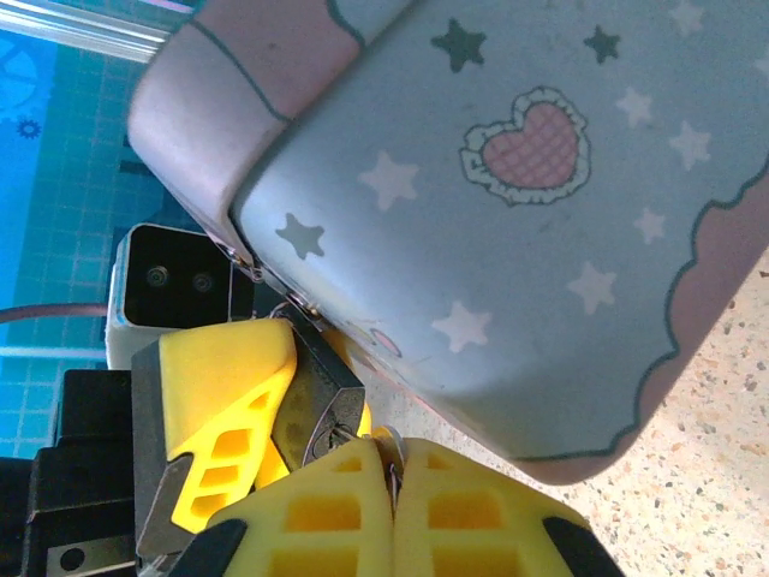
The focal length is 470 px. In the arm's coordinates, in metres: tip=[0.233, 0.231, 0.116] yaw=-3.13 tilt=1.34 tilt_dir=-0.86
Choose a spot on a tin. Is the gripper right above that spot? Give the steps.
Tin: pixel (505, 216)
Going straight down, the gripper lands at: (754, 467)
Error right in the picture ≈ 0.052 m, ignoring height (the point only appears left of the landing spot because of the viewpoint)
Error up in the picture ≈ 0.026 m
Picture right, in the arm's axes = (cos(yaw), sin(yaw)) = (cos(-3.13), sin(-3.13)) = (-1.000, -0.012)
Picture up, in the arm's axes = (-sin(yaw), cos(yaw)) = (0.012, -1.000)
Move = error right × picture right + error up × picture up = 0.052 × (-1.000, -0.012) + 0.026 × (0.012, -1.000) = (-0.052, -0.027) m
New position = tip + move = (0.233, 0.231) + (-0.052, -0.027) = (0.181, 0.204) m
Length of the move = √((-0.052)² + (-0.027)²) = 0.059 m
Lined up (within 0.02 m)? 0.059 ≥ 0.02, so no
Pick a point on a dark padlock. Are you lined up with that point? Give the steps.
Dark padlock: pixel (322, 403)
Going straight down, the gripper lands at: (754, 467)
Error right in the picture ≈ -0.019 m
Error up in the picture ≈ 0.014 m
Picture right, in the arm's axes = (cos(yaw), sin(yaw)) = (cos(-3.13), sin(-3.13)) = (-1.000, -0.012)
Picture up, in the arm's axes = (-sin(yaw), cos(yaw)) = (0.012, -1.000)
Move = error right × picture right + error up × picture up = -0.019 × (-1.000, -0.012) + 0.014 × (0.012, -1.000) = (0.019, -0.014) m
New position = tip + move = (0.233, 0.231) + (0.019, -0.014) = (0.252, 0.217) m
Length of the move = √(0.019² + (-0.014)²) = 0.024 m
Lined up (within 0.02 m)? 0.024 ≥ 0.02, so no
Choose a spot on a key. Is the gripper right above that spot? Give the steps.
Key: pixel (392, 451)
Going straight down, the gripper lands at: (754, 467)
Error right in the picture ≈ 0.009 m, ignoring height (the point only appears left of the landing spot because of the viewpoint)
Error up in the picture ≈ 0.002 m
Picture right, in the arm's axes = (cos(yaw), sin(yaw)) = (cos(-3.13), sin(-3.13)) = (-1.000, -0.012)
Picture up, in the arm's axes = (-sin(yaw), cos(yaw)) = (0.012, -1.000)
Move = error right × picture right + error up × picture up = 0.009 × (-1.000, -0.012) + 0.002 × (0.012, -1.000) = (-0.009, -0.002) m
New position = tip + move = (0.233, 0.231) + (-0.009, -0.002) = (0.224, 0.229) m
Length of the move = √((-0.009)² + (-0.002)²) = 0.009 m
Lined up (within 0.02 m)? 0.009 < 0.02, so yes
